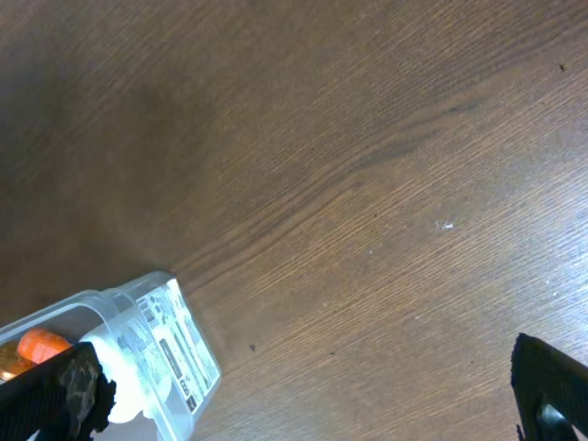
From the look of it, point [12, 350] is 13.8 inches from the camera.
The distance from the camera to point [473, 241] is 11.1 inches.
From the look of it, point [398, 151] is 11.2 inches from the camera.
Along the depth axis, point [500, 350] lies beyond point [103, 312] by 1.9 inches.
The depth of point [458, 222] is 11.2 inches.
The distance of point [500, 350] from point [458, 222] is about 4.0 inches.
